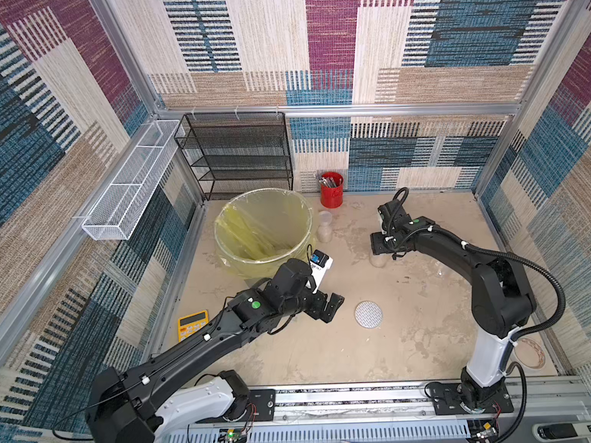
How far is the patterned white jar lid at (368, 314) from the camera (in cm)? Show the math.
Edges: (368, 300), (368, 328)
Real size ~ 8.3 cm
Size in pixels = 328 - 300 = 28 px
Focal length ~ 290 px
Distance from the camera = focal length * real size / size in pixels = 290 * 8.3 / 28 = 86.0 cm
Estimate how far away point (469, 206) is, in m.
1.20
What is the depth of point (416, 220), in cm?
71.1
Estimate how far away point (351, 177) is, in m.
1.22
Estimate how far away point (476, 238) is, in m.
1.09
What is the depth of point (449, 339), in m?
0.86
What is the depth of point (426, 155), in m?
1.15
